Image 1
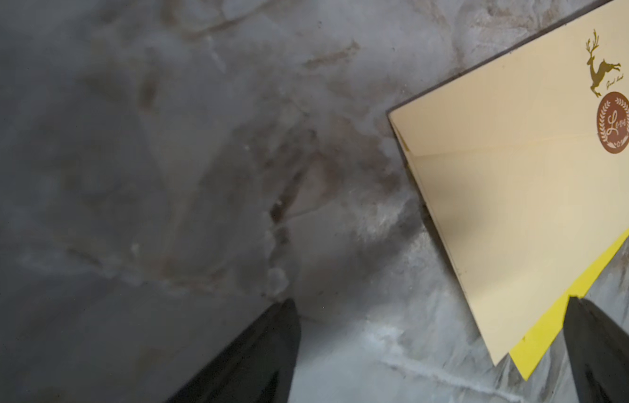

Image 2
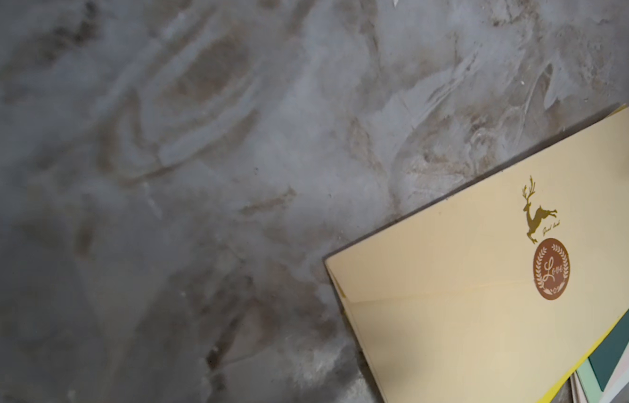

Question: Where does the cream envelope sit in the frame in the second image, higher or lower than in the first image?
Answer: lower

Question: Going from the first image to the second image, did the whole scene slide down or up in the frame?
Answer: down

